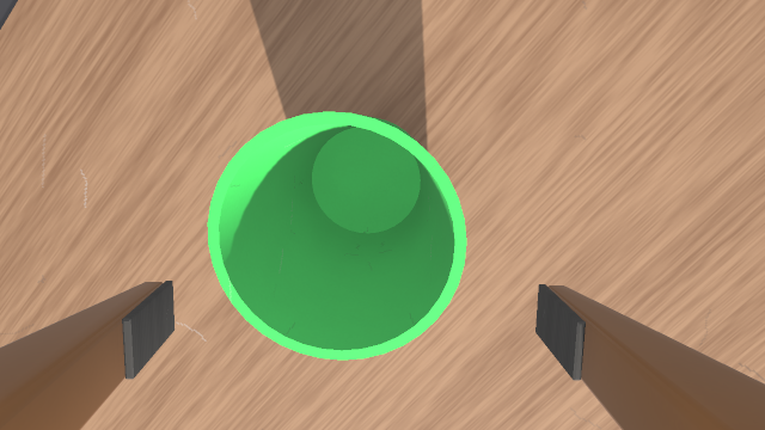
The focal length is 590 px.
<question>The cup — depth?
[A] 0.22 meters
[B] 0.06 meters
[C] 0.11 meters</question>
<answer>[A]</answer>
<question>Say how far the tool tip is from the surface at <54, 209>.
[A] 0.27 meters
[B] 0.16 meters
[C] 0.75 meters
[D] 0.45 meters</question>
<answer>[B]</answer>
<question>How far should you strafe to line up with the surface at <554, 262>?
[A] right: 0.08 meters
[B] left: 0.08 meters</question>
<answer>[A]</answer>
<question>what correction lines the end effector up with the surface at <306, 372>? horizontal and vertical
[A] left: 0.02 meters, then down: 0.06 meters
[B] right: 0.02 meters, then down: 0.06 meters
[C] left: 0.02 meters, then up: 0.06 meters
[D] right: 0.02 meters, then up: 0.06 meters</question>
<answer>[A]</answer>
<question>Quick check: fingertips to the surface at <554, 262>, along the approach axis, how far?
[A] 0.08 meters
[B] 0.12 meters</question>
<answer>[A]</answer>
